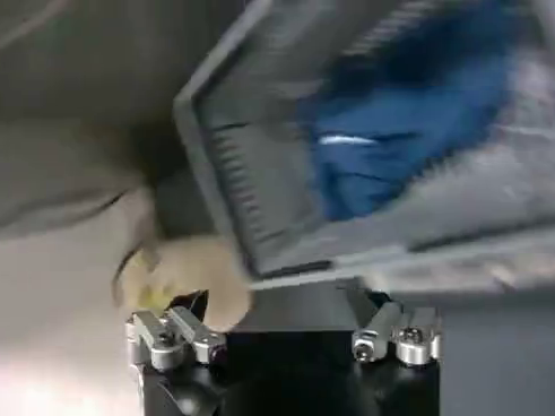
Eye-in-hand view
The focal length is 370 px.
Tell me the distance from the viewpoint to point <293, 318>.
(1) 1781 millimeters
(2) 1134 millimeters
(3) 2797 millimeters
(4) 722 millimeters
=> 4
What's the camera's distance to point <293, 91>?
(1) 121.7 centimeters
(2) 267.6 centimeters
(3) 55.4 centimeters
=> 3
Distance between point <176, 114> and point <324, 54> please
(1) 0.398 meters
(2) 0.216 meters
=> 2
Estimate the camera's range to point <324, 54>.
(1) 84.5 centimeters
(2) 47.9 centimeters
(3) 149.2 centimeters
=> 2
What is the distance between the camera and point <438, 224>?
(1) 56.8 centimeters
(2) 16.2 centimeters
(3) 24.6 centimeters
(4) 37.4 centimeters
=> 4
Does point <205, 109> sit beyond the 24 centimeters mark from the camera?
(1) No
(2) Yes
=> 2
